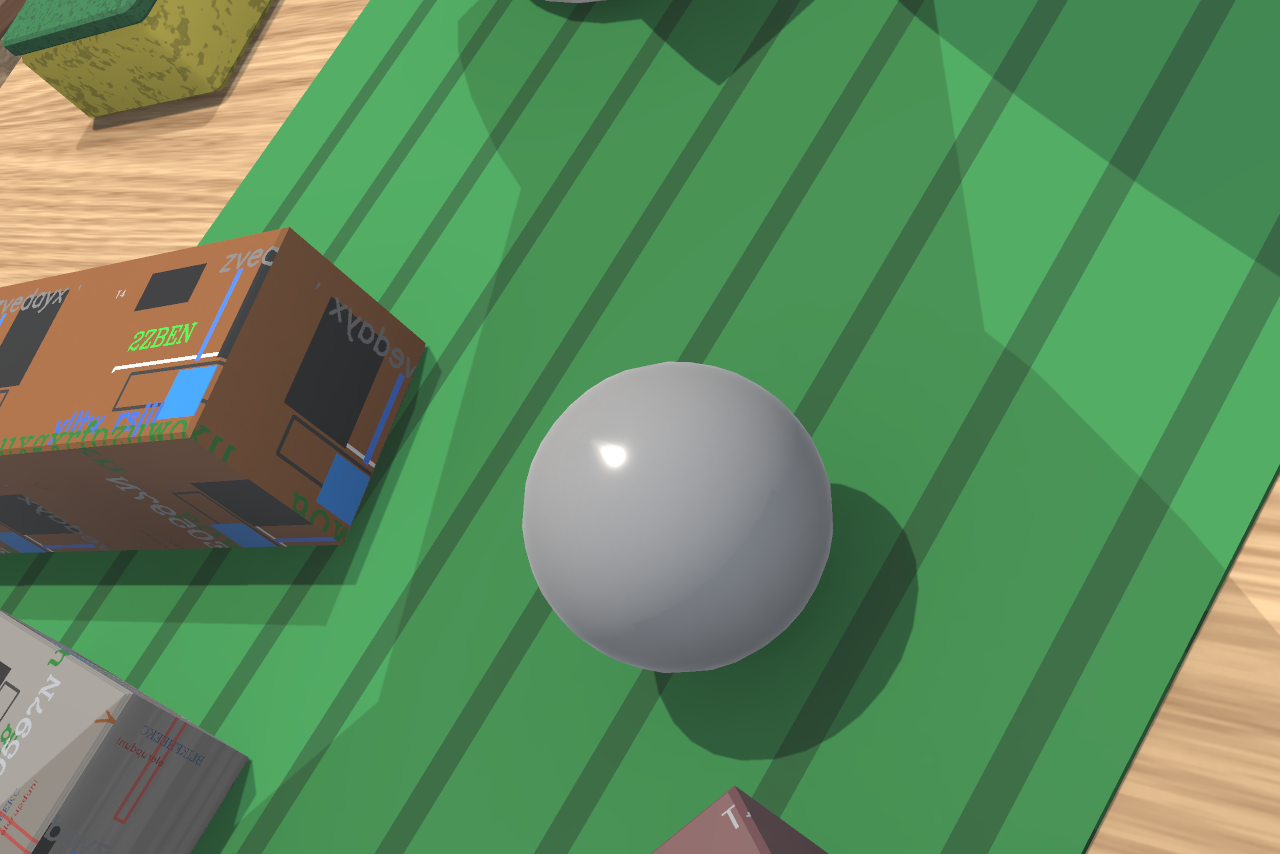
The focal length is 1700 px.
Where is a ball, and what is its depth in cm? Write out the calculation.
Pixel: (677, 517)
Edges: (523, 517), (832, 517)
Size in pixels = 832 - 523 = 309 px
True size ≈ 4.1 cm
Depth = focal length * true size / size in pixels = 1700 * 4.1 / 309 = 22.6 cm
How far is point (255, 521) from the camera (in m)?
0.316
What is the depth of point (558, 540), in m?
0.221
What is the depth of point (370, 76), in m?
0.409
